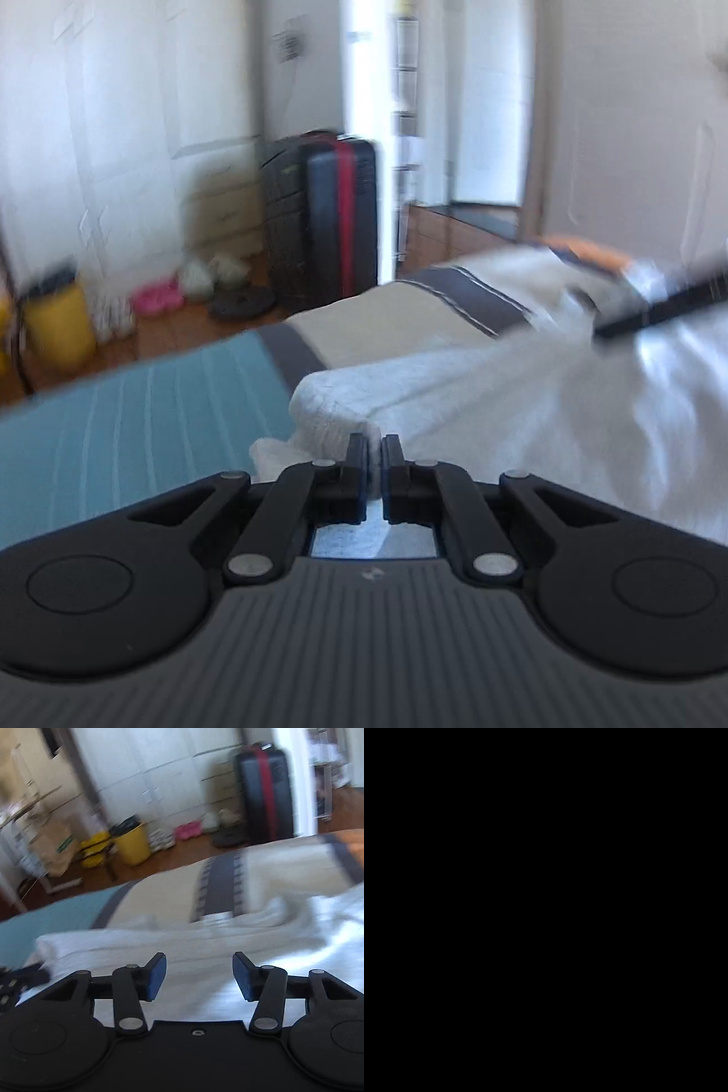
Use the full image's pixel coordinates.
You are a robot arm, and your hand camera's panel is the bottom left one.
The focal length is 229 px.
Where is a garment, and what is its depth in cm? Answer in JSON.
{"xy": [339, 938], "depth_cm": 17.1}
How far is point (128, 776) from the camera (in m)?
1.326
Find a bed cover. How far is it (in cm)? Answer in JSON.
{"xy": [170, 893], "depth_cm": 32.1}
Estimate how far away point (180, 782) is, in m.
1.399
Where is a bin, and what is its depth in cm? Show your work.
Location: (133, 844)
Edge pixels: (117, 848), (147, 834)
Size in pixels = sqrt((147 - 117)**2 + (848 - 834)**2) = 33 px
Actual size ~ 20.1 cm
Distance from the camera = focal length * actual size / size in pixels = 229 * 20.1 / 33 = 139.5 cm
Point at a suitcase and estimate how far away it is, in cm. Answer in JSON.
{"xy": [262, 792], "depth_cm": 73.8}
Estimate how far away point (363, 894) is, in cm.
19.6
